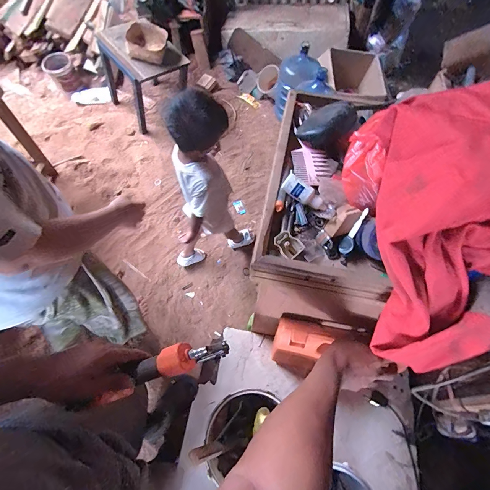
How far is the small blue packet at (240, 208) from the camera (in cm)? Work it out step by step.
Edges: (236, 200), (243, 214)
True size across the view: about 9.9 cm
Size in the image = sqrt((243 - 236)^2 + (214 - 200)^2) = 16 px
Focal length: about 290 px
Distance from the camera = focal length * true size / size in the image = 290 * 9.9 / 16 = 179.4 cm
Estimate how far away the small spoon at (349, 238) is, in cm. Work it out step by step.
Edges: (368, 211), (339, 251)
True size across the view: about 7.9 cm
Size in the image = sqrt((368 - 339)^2 + (251 - 211)^2) = 49 px
Distance from the camera = focal length * true size / size in the image = 290 * 7.9 / 49 = 46.8 cm
